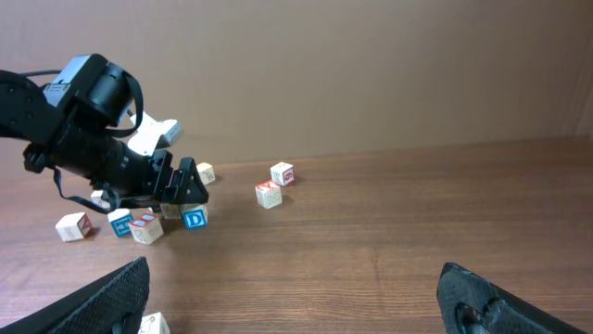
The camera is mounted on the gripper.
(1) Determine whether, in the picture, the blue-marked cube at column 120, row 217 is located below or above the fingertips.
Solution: above
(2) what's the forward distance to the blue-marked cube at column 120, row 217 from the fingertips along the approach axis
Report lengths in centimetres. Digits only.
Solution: 29
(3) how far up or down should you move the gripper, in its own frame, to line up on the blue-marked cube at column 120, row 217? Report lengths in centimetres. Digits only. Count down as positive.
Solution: +18
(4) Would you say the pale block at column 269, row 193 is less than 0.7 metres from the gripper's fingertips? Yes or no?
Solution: yes
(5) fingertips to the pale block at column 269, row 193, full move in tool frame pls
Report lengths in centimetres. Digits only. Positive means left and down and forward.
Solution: +4, +16, +33
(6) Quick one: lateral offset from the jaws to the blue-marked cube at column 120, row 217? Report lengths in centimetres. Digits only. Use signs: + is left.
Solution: +26
